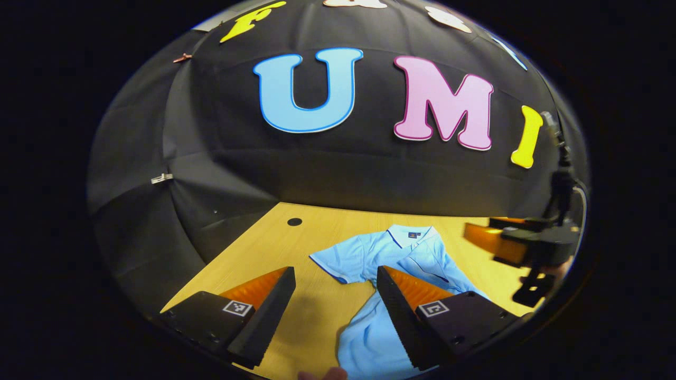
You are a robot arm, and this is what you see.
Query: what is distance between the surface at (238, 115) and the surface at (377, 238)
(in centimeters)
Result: 65 centimeters
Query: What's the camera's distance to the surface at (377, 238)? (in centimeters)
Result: 50 centimeters
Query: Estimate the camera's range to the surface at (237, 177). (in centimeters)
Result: 59 centimeters
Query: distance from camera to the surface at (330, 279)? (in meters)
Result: 0.34 meters
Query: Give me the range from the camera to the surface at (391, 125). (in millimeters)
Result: 424 millimeters
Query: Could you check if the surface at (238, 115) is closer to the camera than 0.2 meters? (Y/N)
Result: N
